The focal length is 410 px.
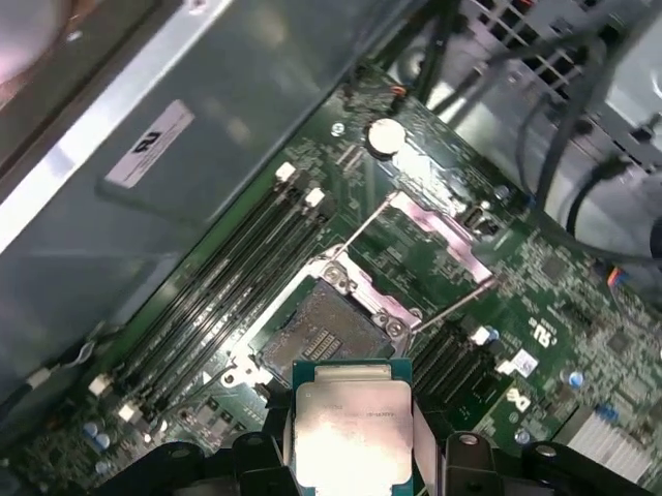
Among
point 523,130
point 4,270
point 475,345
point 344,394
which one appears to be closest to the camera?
point 4,270

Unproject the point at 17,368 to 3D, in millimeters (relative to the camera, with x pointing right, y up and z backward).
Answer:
(-126, -46, -162)

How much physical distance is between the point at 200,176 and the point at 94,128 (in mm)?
89

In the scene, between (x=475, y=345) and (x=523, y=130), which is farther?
(x=523, y=130)

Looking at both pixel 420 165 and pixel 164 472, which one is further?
pixel 420 165

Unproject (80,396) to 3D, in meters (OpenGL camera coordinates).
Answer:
(-0.142, -0.081, -0.229)

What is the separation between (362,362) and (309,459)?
3.9 centimetres

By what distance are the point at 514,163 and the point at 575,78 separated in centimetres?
5.6

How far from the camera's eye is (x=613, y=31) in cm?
18.8

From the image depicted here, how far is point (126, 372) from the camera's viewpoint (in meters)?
0.225

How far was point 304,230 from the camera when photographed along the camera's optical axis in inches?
9.16

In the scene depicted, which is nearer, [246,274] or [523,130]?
[246,274]

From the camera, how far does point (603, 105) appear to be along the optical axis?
0.523 feet

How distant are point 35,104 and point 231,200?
0.147 m

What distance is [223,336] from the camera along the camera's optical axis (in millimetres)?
231

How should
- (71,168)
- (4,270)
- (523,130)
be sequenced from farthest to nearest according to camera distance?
(523,130) → (4,270) → (71,168)

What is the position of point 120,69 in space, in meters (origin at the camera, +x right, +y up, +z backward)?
(-0.044, 0.038, -0.084)

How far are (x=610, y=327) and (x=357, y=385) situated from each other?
182 millimetres

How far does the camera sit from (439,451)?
104 millimetres

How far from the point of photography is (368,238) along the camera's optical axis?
9.30 inches

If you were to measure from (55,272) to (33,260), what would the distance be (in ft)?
0.057

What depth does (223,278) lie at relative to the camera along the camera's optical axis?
22.9cm

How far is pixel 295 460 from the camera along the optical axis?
0.477 feet
